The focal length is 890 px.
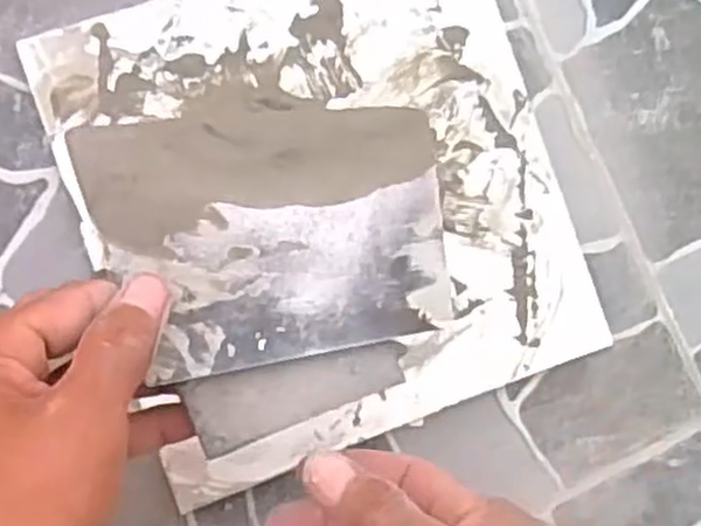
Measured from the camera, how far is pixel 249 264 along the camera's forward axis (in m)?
0.321

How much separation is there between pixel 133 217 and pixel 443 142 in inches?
8.45

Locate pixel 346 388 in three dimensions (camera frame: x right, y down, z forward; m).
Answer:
(-0.002, 0.047, 0.331)

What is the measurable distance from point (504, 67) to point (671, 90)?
10.1 centimetres

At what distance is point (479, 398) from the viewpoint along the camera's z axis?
483mm

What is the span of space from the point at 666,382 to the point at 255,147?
0.295 metres

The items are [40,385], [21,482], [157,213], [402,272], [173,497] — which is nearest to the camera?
[21,482]

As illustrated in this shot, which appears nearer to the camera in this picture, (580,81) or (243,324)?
(243,324)

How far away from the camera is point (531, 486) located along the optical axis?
48.6cm

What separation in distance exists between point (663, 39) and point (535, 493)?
0.869 ft

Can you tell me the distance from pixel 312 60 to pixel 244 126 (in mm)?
147

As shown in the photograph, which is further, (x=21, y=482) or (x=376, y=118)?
(x=376, y=118)

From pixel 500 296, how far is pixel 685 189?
128mm

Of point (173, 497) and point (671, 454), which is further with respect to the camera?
point (671, 454)

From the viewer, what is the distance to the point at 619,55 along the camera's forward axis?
0.498 m

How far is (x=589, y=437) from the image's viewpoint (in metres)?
0.492

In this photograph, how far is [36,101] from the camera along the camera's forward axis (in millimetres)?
445

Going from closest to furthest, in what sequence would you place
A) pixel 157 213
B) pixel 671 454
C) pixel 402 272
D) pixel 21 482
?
pixel 21 482 < pixel 157 213 < pixel 402 272 < pixel 671 454

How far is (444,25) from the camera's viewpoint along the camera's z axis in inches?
18.78

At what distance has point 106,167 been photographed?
0.308 metres

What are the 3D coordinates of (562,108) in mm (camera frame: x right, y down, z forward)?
(118, -86, 491)

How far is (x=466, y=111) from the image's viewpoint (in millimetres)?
477

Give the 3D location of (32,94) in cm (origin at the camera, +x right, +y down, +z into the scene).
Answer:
(-16.0, -8.5, 44.5)
